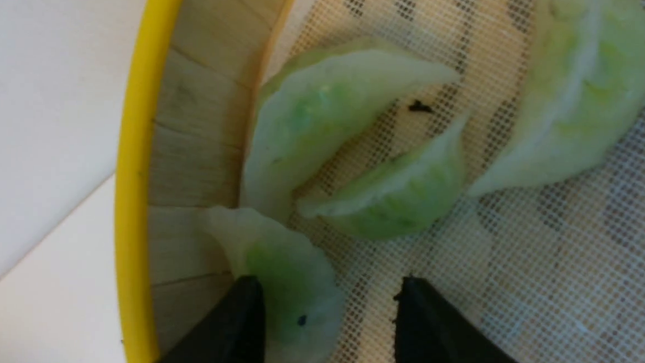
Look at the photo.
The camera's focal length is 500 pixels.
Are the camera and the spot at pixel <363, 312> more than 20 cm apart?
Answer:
No
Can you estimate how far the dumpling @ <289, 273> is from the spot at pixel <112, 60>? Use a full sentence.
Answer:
The segment joining the spot at pixel <112, 60> and the dumpling @ <289, 273> has a length of 10.3 cm.
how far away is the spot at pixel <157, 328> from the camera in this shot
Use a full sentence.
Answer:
In camera coordinates, the spot at pixel <157, 328> has a depth of 11.1 cm.
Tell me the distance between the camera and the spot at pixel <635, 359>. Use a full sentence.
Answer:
Along the camera's viewing axis, the spot at pixel <635, 359> is 10.3 cm out.
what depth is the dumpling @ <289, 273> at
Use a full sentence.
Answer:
The distance between the lens and the dumpling @ <289, 273> is 11.4 cm.
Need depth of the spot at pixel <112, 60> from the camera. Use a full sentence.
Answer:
The depth of the spot at pixel <112, 60> is 16.7 cm.
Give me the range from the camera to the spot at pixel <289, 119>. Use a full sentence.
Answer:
The spot at pixel <289, 119> appears at a camera distance of 11.7 cm.
